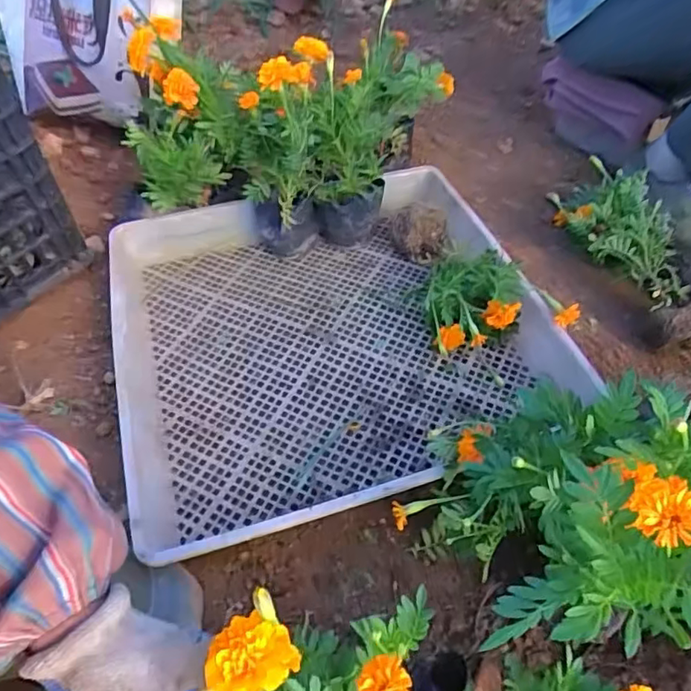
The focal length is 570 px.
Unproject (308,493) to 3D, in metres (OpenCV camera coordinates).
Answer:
(-0.033, 0.133, 0.514)

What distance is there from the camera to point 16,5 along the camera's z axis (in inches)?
30.75

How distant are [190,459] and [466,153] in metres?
0.584

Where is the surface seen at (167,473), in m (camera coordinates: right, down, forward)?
(-0.165, 0.119, 0.530)

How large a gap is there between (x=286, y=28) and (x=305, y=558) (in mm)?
983

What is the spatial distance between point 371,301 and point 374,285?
28 mm

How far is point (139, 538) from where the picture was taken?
444 mm

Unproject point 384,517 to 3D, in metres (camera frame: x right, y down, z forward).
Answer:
(0.035, 0.153, 0.509)

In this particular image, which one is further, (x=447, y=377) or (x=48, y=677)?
(x=447, y=377)

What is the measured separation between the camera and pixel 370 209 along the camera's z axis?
0.685 metres

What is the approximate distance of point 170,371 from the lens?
605 mm

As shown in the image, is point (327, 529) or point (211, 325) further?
point (211, 325)

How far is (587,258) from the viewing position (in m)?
0.681

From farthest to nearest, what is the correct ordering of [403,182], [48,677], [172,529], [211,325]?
[403,182] → [211,325] → [172,529] → [48,677]

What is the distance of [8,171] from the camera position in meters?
0.572

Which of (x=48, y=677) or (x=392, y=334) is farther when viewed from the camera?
(x=392, y=334)

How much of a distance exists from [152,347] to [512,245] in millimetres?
450

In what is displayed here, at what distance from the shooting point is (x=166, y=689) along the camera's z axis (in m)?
0.259

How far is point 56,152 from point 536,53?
0.825 m

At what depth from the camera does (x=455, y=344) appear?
580 millimetres

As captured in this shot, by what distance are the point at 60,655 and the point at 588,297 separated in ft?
2.024

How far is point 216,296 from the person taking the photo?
0.675 m

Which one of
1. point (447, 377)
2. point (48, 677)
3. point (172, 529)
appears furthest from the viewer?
point (447, 377)
